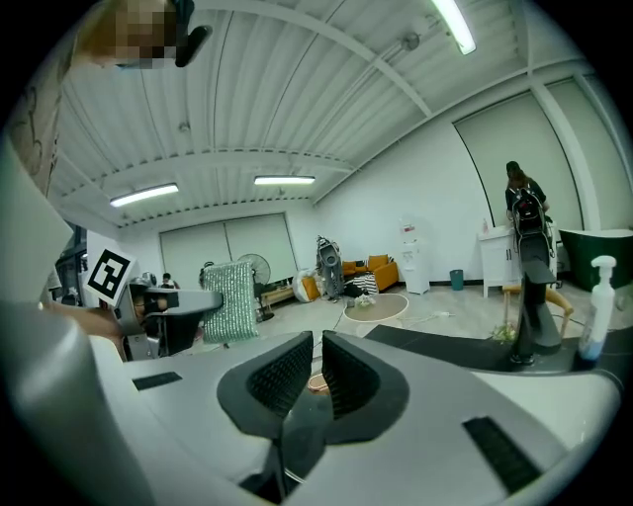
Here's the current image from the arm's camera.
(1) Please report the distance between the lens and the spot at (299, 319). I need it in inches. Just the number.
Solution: 102.2
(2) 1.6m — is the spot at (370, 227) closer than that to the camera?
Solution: no
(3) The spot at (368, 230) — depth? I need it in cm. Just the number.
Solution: 328.8
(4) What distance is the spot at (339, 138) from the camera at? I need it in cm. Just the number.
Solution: 216.7
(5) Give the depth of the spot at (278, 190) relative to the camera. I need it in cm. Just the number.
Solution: 352.3
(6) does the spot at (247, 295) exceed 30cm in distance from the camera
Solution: no
